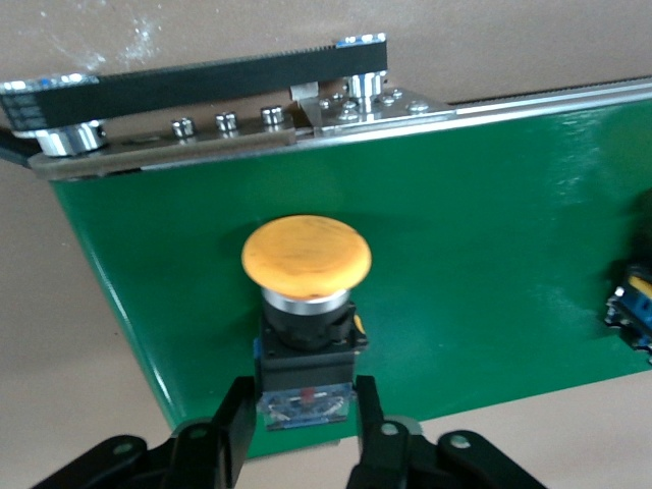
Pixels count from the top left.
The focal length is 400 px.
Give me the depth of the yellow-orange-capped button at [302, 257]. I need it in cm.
It's roughly 11.6 cm from the lens.
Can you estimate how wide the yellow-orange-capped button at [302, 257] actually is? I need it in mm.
Something like 39 mm.
